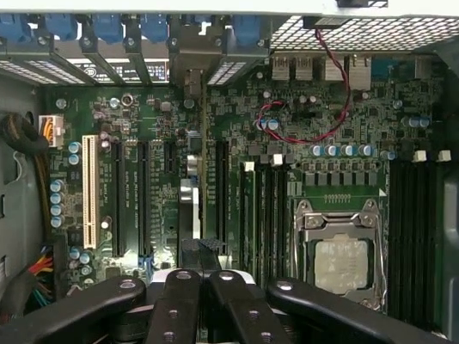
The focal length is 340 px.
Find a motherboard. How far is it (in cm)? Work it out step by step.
Pixel: (291, 204)
Edges: (49, 165), (390, 184)
Size in pixels = √((390 - 49)² + (184 - 165)²) = 342 px
True size ≈ 27.6 cm
Distance from the camera = focal length · true size / size in pixels = 340 · 27.6 / 342 = 27.4 cm
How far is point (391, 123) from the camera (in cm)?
27.5
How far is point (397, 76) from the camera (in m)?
0.27
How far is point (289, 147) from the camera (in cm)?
27.2
